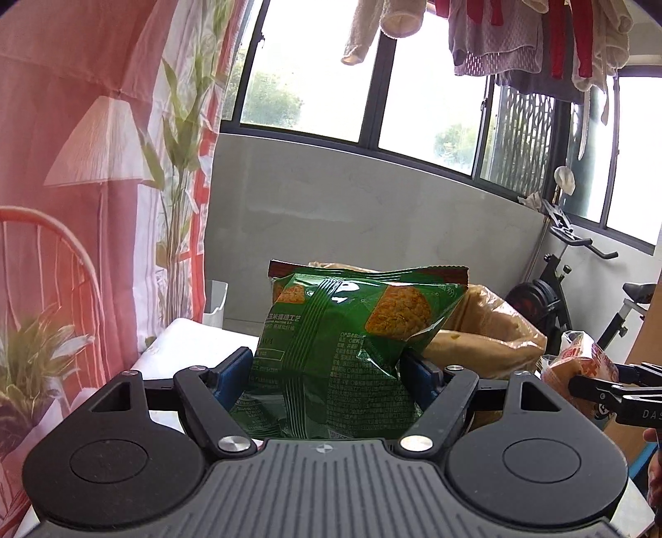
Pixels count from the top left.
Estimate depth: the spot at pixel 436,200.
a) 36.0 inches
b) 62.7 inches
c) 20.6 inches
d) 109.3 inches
b
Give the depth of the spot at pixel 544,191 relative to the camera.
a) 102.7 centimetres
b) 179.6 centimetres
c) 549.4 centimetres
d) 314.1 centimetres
b
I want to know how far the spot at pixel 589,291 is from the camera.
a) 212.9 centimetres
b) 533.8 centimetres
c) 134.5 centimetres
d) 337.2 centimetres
c
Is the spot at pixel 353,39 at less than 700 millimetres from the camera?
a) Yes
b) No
b
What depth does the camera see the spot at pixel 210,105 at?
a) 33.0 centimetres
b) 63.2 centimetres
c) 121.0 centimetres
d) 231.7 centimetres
b
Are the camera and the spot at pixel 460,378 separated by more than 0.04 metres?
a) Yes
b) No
a
